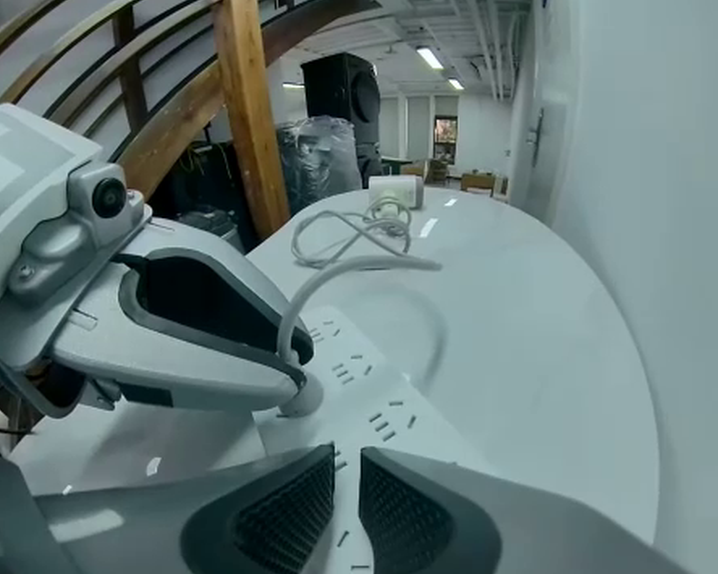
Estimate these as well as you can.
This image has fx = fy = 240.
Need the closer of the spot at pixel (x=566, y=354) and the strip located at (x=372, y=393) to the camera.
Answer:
the strip located at (x=372, y=393)
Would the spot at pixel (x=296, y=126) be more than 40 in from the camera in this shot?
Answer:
yes
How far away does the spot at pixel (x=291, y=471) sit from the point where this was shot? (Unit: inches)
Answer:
2.8 in
